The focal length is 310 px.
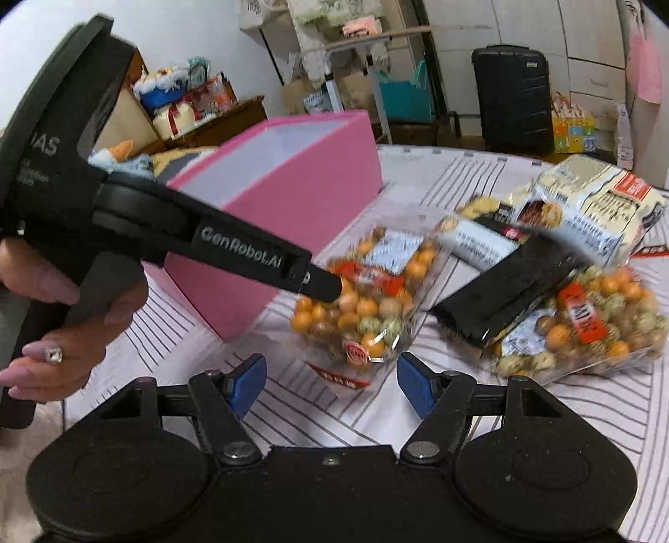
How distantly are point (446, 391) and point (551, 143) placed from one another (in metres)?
1.644

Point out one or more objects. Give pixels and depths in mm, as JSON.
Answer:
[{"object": "bag", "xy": [368, 301], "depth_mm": 226}, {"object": "suitcase", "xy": [512, 96], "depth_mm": 1027}]

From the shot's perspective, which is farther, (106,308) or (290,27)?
(290,27)

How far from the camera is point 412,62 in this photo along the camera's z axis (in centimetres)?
137.5

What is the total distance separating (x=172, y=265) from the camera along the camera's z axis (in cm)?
22.0

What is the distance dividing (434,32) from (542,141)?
77.2cm

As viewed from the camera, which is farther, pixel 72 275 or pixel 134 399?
pixel 72 275

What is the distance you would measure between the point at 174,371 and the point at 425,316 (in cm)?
23.6

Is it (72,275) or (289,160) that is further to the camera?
(289,160)

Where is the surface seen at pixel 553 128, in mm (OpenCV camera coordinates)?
(1095, -798, 1085)

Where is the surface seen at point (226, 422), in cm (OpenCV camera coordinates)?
(-2.5, 3.1, 6.6)

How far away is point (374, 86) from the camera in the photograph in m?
1.116

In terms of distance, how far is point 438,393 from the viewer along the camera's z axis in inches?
3.80

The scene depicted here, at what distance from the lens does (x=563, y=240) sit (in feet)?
0.641

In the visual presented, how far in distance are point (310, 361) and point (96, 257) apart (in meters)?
0.158

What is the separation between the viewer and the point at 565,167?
0.258m

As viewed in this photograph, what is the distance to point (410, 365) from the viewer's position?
0.118m

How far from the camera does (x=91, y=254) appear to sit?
0.104m
